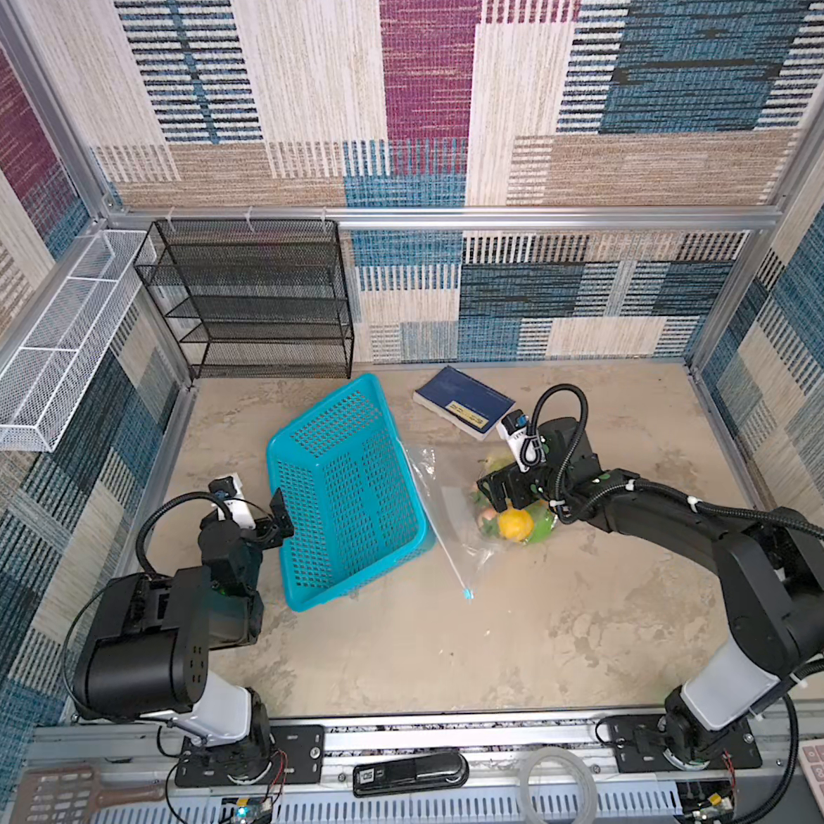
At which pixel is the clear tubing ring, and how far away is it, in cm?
(526, 808), 71.0 cm
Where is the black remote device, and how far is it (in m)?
(449, 768), 0.685 m
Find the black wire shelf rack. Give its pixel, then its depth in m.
(241, 299), 1.118 m
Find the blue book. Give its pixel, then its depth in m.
(464, 401), 1.145 m
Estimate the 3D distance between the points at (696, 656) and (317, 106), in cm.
103.6
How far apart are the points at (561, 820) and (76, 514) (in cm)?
85.9
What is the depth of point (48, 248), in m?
0.825
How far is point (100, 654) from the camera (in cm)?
45.8
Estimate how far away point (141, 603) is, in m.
0.528
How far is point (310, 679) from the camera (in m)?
0.816
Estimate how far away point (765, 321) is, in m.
1.018
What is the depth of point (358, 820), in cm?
70.8
